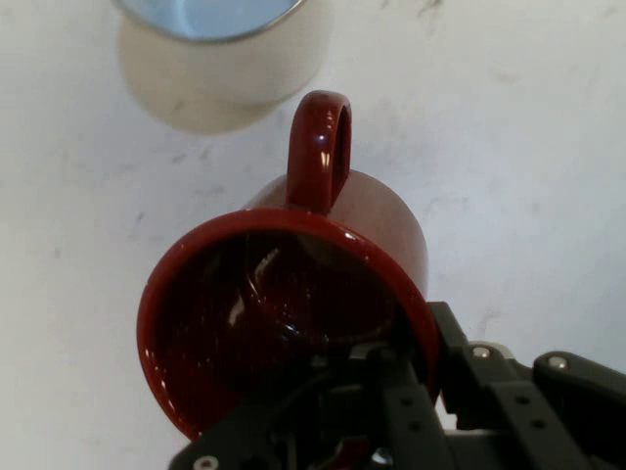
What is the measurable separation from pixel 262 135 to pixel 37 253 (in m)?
0.147

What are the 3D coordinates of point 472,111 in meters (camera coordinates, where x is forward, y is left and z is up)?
(0.335, -0.090, 0.070)

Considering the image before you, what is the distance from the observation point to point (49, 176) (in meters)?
0.349

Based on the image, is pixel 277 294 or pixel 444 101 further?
pixel 444 101

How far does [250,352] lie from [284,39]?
141mm

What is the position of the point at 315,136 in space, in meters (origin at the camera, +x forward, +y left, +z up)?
(0.155, -0.001, 0.026)

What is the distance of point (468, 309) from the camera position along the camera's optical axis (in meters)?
0.327

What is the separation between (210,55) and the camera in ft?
0.854

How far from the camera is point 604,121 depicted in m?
0.330

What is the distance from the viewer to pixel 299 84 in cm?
34.0

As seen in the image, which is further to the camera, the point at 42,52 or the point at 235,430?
the point at 42,52

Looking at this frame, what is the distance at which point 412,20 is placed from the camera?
1.123ft

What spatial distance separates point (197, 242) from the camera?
155 millimetres

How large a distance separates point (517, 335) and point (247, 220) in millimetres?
224

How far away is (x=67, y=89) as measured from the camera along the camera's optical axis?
13.89 inches

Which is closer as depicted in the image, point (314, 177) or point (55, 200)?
point (314, 177)

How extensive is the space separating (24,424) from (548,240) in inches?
12.24

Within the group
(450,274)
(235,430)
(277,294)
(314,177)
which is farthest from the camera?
(450,274)

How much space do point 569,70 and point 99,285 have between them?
0.959ft

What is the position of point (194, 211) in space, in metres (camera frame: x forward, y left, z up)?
(0.342, 0.069, 0.014)

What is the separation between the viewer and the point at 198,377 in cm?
19.3

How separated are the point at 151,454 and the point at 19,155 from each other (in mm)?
190

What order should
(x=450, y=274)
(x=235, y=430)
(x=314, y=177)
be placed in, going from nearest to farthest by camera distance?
1. (x=235, y=430)
2. (x=314, y=177)
3. (x=450, y=274)
